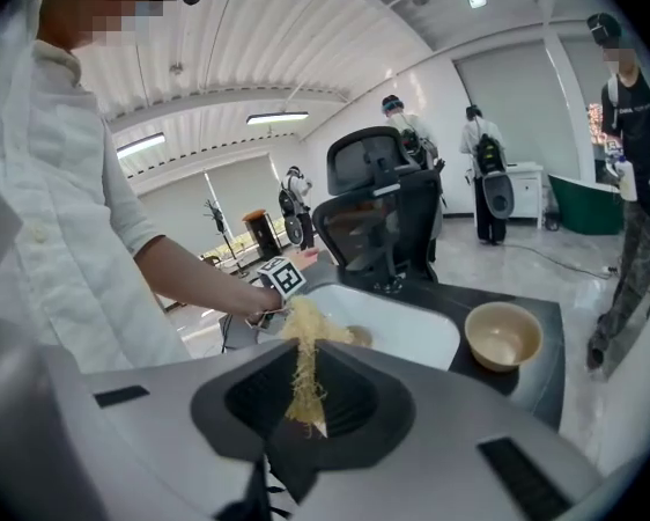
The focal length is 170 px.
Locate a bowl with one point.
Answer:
[502,334]

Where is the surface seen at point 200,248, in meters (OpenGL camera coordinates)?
(-2.605, 0.236, -3.149)

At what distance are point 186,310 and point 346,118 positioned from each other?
5083 millimetres

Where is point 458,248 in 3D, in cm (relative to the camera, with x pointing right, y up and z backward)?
(164.0, 13.3, -187.8)

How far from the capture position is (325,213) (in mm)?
572

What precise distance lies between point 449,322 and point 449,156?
3230mm

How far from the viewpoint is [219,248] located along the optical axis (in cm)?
338.9

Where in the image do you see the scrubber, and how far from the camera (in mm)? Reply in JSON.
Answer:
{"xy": [305, 361], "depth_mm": 101}

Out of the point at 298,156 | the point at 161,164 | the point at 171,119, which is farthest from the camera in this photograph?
the point at 298,156

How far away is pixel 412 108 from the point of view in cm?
224.7

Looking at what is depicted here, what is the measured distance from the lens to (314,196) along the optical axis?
479.0 cm

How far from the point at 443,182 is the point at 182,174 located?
496.0 cm

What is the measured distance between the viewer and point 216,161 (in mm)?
3059

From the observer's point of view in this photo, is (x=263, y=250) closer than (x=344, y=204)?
No

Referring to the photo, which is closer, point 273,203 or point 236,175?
point 236,175

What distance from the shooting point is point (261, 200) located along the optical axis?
388.6 cm

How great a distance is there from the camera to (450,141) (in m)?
2.15

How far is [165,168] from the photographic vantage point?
2426 millimetres

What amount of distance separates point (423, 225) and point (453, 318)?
49.0 cm
